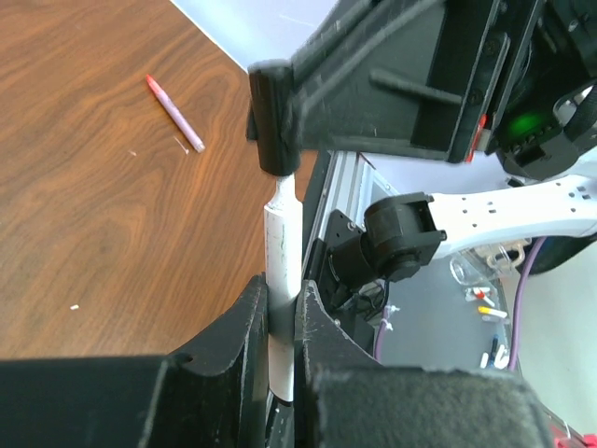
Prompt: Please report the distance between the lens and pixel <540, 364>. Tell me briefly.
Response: The camera is 2.119 metres from pixel <540, 364>.

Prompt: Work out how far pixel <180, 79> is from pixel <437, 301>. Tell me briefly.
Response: Estimated: 0.549 metres.

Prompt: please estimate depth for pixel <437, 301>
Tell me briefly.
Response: Approximately 0.656 metres.

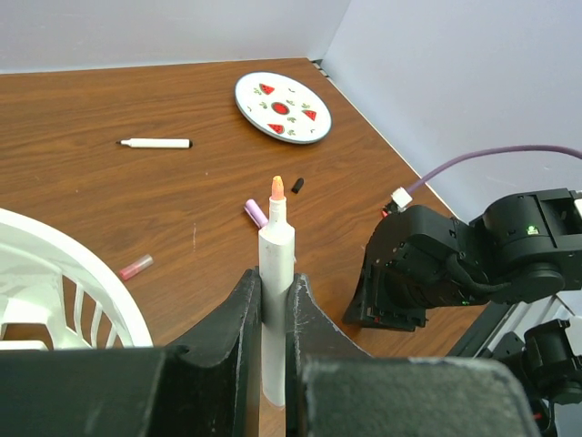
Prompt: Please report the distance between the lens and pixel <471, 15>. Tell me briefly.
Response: The camera is 0.671 metres from pixel <471, 15>.

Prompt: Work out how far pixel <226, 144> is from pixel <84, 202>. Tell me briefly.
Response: Estimated: 0.247 metres.

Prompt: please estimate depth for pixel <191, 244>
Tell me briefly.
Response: Approximately 0.477 metres.

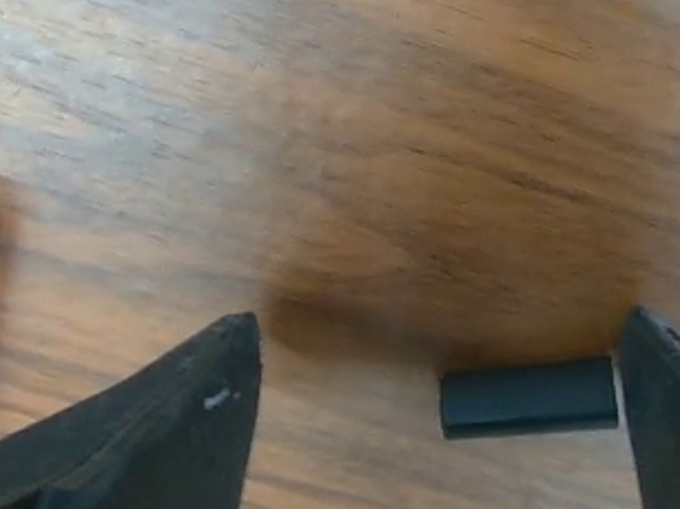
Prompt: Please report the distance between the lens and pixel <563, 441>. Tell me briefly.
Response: The camera is 0.159 metres from pixel <563, 441>.

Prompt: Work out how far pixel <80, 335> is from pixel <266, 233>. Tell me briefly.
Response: Estimated: 0.043 metres.

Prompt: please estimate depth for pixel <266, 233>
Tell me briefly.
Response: Approximately 0.153 metres.

